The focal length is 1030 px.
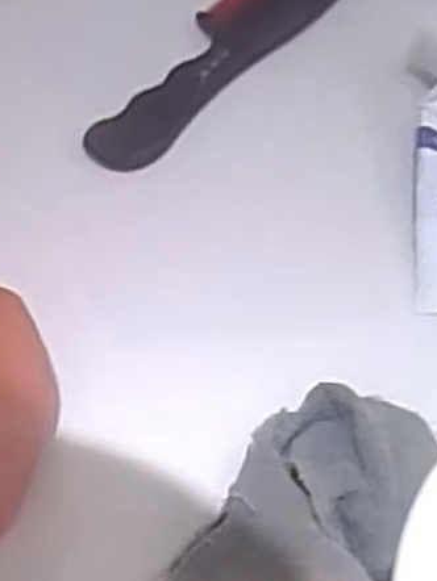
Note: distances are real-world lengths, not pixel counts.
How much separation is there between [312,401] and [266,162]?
296mm

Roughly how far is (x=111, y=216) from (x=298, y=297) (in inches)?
5.50

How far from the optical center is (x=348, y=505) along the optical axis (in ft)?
1.079

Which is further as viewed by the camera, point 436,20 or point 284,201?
point 284,201

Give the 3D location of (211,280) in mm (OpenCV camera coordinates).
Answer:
(-5, -6, 739)

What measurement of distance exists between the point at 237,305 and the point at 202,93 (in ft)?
0.788

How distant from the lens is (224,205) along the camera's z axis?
0.688 m

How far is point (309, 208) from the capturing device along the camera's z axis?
657 mm

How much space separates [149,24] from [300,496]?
374mm

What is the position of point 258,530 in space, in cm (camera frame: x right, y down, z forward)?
(1.3, 8.0, 33.6)

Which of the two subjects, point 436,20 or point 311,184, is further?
point 311,184

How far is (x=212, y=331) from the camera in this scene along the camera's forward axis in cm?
77.1

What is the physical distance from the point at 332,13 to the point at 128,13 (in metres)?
0.124

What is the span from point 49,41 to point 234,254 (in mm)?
183

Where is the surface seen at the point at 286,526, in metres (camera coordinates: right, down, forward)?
(0.022, 0.078, 0.332)

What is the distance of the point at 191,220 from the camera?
706mm

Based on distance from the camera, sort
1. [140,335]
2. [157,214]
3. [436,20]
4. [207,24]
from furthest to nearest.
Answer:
[140,335]
[157,214]
[207,24]
[436,20]

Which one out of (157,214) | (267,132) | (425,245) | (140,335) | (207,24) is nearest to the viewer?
(425,245)

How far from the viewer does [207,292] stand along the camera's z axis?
745 millimetres

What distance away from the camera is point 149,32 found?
0.631 metres

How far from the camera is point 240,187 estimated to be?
2.195 feet

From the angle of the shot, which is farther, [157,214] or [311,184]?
[157,214]

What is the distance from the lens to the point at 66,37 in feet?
2.066
